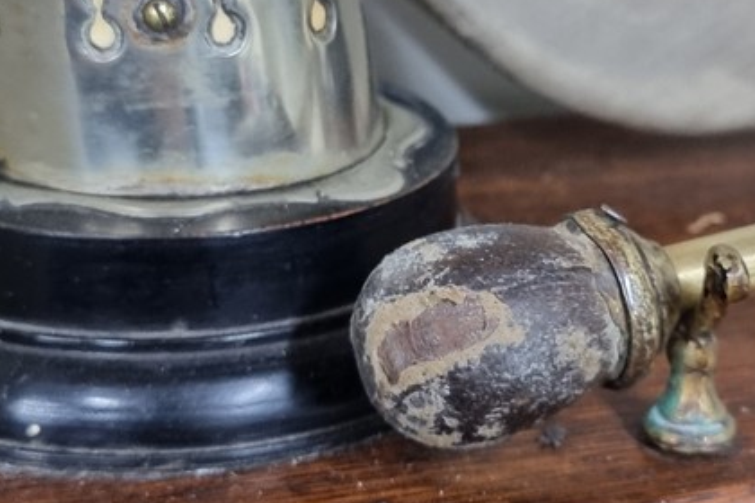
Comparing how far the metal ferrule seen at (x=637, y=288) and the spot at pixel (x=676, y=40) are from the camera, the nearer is the metal ferrule seen at (x=637, y=288).
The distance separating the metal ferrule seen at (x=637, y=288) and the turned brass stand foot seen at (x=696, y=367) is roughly 28mm.
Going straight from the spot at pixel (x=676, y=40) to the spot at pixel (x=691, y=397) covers 107mm.
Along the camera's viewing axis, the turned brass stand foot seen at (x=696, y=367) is 342mm out.
